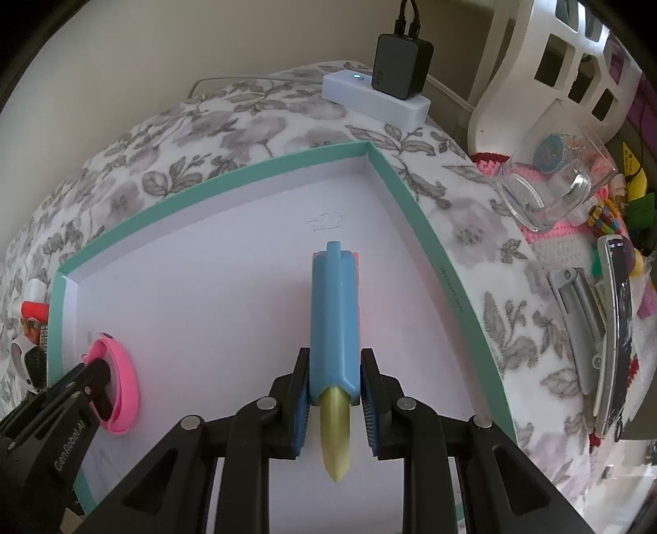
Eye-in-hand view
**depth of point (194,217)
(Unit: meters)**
0.160 m

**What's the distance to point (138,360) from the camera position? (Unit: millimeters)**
127 mm

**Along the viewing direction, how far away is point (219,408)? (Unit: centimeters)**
12.0 cm

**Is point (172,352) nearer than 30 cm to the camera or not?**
Yes

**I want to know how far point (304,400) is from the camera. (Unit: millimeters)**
87 mm

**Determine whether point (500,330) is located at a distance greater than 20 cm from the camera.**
No

